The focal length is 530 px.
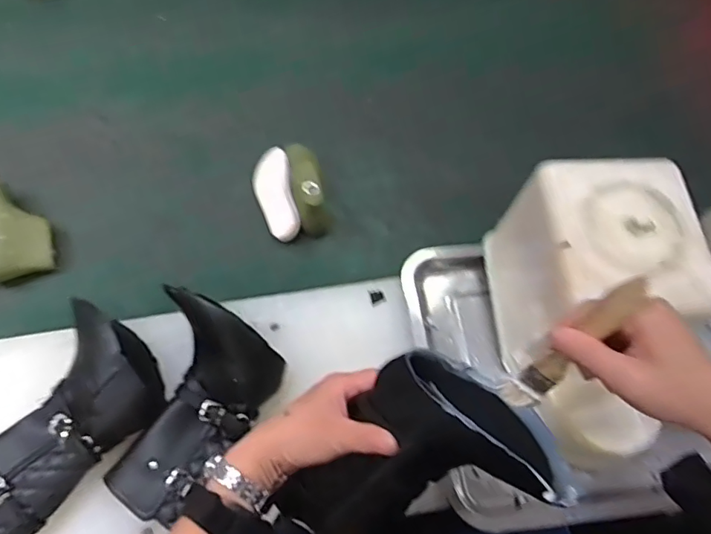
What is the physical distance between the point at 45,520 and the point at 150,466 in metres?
0.10

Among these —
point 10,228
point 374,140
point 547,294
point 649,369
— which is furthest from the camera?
point 374,140

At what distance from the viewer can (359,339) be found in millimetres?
558

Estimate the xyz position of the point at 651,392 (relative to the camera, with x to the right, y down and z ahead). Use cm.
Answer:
(18.0, 7.6, 33.2)

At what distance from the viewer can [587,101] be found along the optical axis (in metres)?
0.90

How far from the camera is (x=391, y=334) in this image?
56.7cm

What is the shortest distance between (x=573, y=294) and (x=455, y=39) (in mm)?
890

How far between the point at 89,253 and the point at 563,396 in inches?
22.70

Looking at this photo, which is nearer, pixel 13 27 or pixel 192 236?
pixel 192 236

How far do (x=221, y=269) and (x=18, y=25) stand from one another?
1.950 feet

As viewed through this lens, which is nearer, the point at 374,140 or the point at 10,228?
the point at 10,228

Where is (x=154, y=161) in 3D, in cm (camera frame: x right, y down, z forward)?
(-28.8, -15.2, 75.0)

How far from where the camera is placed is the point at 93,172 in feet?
2.43

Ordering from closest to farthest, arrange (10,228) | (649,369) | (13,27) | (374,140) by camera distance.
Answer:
(649,369), (10,228), (374,140), (13,27)

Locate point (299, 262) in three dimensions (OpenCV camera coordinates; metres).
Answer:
(-0.072, -0.005, 0.672)

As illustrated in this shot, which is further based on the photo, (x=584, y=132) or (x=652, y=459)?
(x=584, y=132)

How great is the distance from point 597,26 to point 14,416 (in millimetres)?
904

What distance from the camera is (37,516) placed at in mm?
453

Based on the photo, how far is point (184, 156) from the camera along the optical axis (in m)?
0.75

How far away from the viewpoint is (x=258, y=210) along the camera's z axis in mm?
695

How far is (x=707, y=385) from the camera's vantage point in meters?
0.32

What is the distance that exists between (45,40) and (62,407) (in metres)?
0.67

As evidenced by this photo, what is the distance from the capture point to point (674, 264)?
43.6 centimetres
